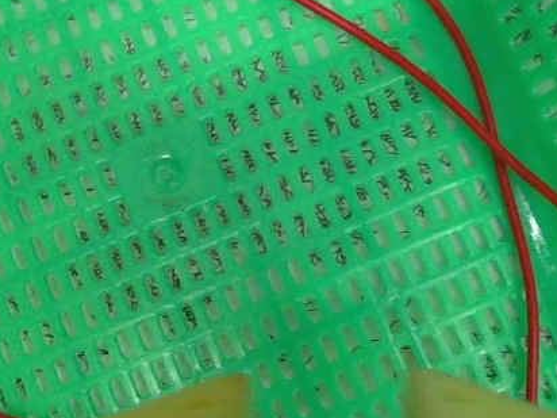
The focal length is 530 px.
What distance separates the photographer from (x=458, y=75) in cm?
15.2

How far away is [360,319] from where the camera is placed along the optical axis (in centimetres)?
15.1

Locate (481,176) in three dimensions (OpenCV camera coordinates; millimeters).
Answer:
(60, -10, 150)

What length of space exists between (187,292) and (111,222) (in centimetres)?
3.0

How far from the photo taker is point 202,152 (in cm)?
15.6

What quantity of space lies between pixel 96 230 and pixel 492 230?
115 mm

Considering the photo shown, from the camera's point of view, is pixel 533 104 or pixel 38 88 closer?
pixel 533 104

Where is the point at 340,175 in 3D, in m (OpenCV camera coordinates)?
(0.018, -0.010, 0.153)

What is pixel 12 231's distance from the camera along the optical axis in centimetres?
15.9

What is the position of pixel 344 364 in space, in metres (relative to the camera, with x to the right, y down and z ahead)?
(0.019, 0.045, 0.150)

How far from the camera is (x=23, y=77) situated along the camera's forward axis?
16.1 cm

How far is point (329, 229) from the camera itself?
0.501ft

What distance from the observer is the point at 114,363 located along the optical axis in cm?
15.5

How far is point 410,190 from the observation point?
0.152 m

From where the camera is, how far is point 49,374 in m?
0.156

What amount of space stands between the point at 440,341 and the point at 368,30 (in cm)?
9.4

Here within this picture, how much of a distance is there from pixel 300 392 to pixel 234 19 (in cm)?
11.1

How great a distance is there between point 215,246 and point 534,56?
4.02 inches

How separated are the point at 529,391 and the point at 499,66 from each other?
0.098m
